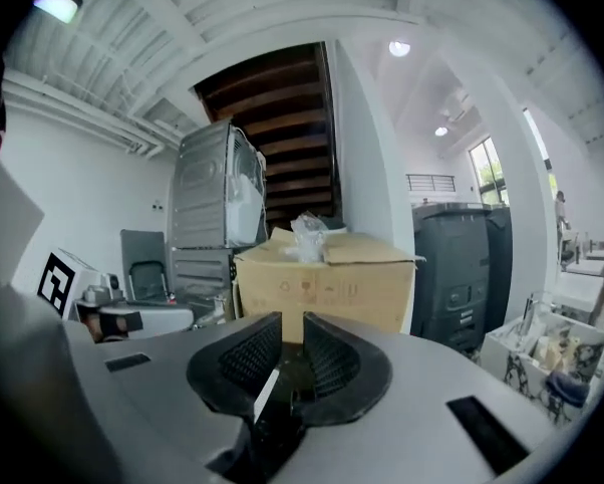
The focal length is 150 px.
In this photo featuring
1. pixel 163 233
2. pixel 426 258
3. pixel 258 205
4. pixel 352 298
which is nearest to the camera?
pixel 352 298

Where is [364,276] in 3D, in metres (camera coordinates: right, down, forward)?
(0.157, 0.087, 0.362)

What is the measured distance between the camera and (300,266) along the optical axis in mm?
396

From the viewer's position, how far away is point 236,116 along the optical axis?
126.6 cm

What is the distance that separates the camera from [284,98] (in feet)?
3.689

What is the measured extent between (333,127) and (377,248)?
5.578ft

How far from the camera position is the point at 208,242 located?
2.562ft

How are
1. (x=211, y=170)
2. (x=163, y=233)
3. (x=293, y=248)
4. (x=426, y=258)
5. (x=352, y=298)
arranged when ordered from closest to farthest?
1. (x=352, y=298)
2. (x=293, y=248)
3. (x=426, y=258)
4. (x=211, y=170)
5. (x=163, y=233)

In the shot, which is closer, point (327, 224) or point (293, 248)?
point (293, 248)

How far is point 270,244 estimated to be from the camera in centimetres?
80.2

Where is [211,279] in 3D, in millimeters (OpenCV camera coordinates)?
(-521, 220, 785)

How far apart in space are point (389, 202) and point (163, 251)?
105.66 inches

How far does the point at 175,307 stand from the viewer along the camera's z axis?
5.48 inches

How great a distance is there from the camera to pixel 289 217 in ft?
8.077

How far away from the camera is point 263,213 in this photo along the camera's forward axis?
3.660 feet

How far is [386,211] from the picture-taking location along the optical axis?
614mm

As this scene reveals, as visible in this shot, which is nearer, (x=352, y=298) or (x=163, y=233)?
(x=352, y=298)

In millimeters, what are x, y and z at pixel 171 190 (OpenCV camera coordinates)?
(-2196, -857, 1982)

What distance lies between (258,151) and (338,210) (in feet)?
4.927

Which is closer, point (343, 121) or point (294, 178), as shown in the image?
point (343, 121)

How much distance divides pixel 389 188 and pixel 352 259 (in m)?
0.410

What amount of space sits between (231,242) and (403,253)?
0.803m

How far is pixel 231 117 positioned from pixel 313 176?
136.1 centimetres
